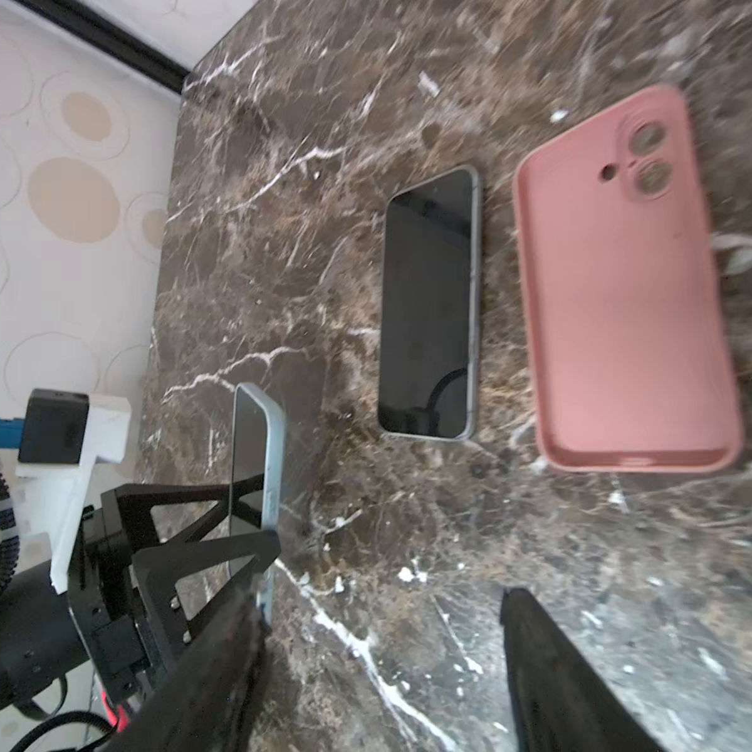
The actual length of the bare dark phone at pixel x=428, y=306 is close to 14.7 centimetres.
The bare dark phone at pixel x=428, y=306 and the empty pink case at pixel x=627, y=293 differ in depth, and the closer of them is the empty pink case.
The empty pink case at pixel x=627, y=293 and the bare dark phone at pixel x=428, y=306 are 10.4 centimetres apart.
